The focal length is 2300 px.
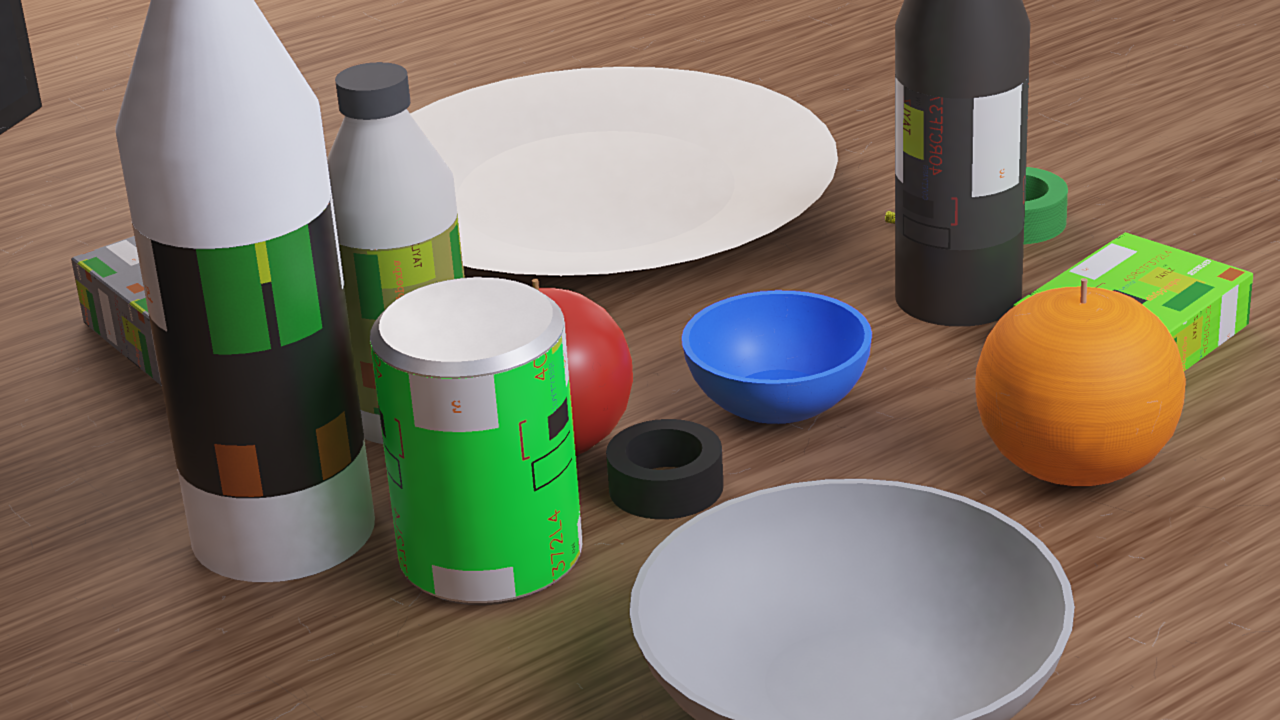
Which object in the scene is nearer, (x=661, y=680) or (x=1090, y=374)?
(x=661, y=680)

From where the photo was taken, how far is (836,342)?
1028 mm

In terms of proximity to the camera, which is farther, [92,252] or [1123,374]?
[92,252]

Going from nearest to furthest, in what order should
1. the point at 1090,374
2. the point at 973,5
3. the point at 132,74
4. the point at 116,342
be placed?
the point at 132,74, the point at 1090,374, the point at 973,5, the point at 116,342

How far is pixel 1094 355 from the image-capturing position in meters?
0.903

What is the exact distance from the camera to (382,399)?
0.870 metres

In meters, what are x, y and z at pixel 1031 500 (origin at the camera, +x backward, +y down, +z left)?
(-0.941, 0.058, -0.160)

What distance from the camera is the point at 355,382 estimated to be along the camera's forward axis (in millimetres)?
919

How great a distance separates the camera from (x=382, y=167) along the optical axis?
949 millimetres

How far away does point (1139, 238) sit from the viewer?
1.077 m

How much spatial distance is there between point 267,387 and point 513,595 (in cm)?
12.4

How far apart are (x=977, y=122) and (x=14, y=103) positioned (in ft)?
1.492

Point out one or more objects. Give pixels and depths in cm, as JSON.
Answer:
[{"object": "bowl", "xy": [777, 352], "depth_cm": 104.0}]

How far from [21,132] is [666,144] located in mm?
380

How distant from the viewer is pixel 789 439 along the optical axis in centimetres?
99.2

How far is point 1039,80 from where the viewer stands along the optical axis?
1.313m

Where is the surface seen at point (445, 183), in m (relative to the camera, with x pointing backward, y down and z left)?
(-0.966, -0.074, 0.082)

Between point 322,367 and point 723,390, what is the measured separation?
0.601 ft
